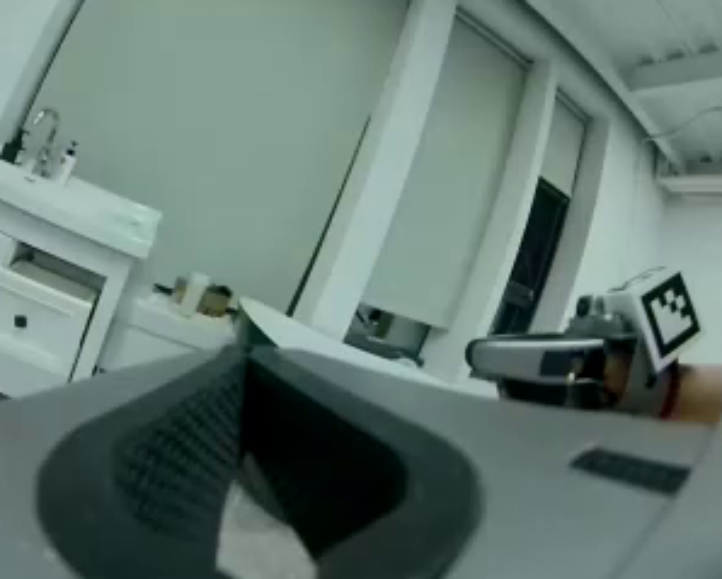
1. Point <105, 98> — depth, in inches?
The camera is separated from point <105, 98> by 45.6 in.
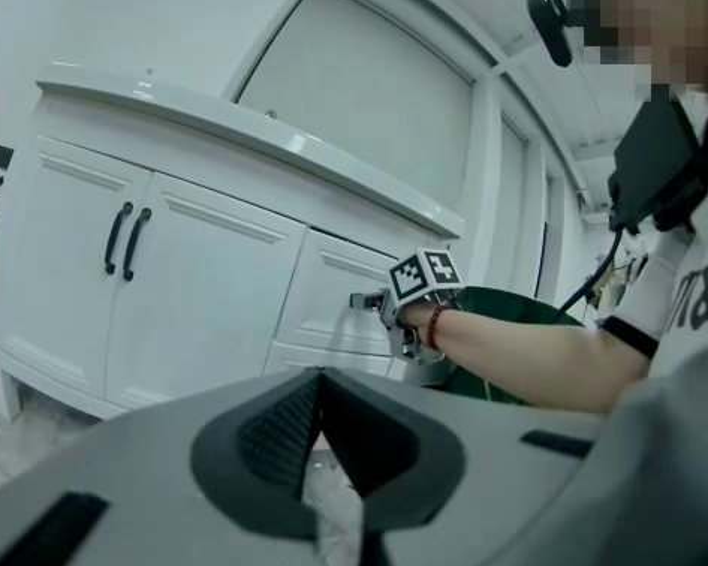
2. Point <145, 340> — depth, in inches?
The camera is separated from point <145, 340> by 11.6 in.
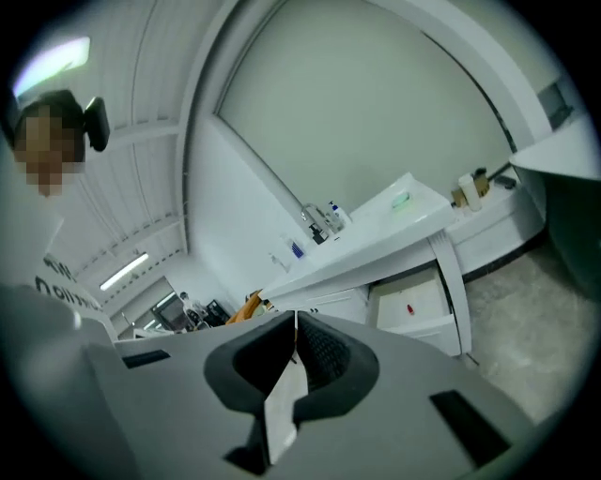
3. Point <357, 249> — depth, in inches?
The camera is separated from point <357, 249> by 15.2 in.
